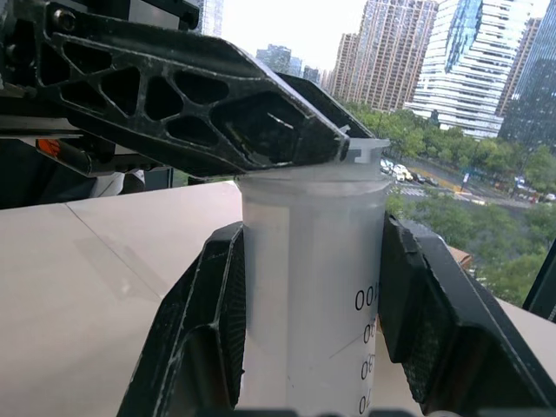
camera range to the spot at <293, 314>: 8.4 centimeters
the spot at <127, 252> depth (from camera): 43.4 centimeters
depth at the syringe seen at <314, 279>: 8.2 centimeters
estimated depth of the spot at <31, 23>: 7.6 centimeters
